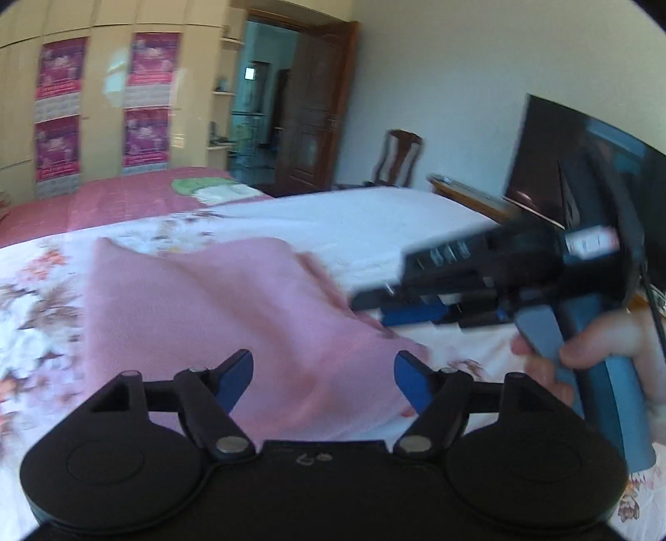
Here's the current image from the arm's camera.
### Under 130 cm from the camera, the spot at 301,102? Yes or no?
No

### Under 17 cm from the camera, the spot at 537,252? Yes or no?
Yes

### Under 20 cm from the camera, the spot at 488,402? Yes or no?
Yes

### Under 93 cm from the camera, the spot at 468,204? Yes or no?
No

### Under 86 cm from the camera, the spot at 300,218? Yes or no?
Yes

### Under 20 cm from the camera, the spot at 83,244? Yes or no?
No

